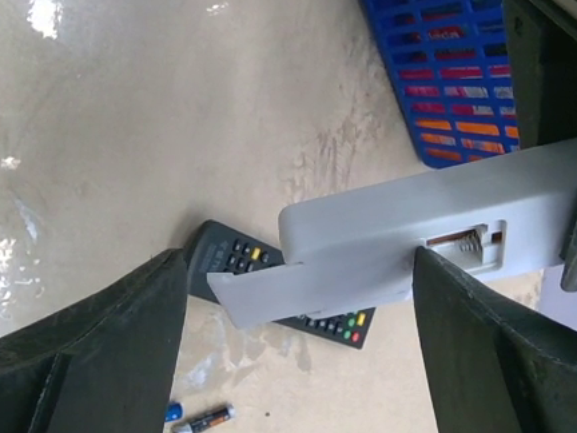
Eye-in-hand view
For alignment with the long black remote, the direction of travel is left.
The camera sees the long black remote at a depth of 319 millimeters.
